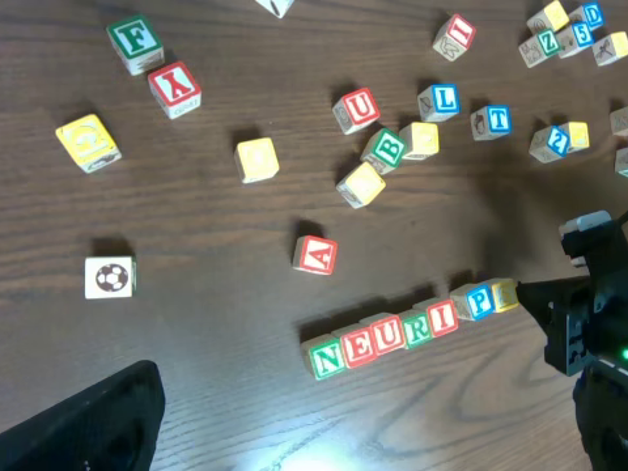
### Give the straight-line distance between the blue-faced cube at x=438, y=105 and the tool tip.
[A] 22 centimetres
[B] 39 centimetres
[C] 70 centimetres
[B] 39 centimetres

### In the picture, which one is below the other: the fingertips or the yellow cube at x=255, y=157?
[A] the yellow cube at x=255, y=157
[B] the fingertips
[B] the fingertips

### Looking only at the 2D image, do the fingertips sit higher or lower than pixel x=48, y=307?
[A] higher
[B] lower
[B] lower

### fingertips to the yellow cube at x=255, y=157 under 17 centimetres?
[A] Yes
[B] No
[B] No

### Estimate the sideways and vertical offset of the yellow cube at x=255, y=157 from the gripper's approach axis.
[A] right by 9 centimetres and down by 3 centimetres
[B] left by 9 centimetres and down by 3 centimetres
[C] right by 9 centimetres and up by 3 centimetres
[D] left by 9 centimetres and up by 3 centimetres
[B] left by 9 centimetres and down by 3 centimetres

